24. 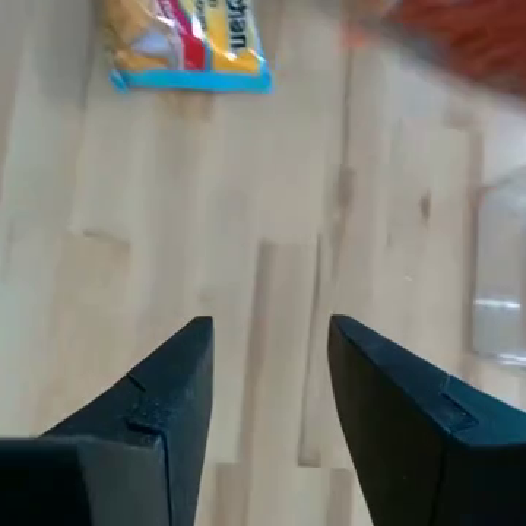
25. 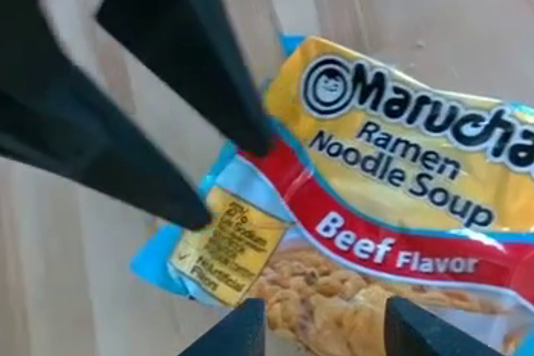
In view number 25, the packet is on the right.
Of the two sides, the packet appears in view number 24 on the left.
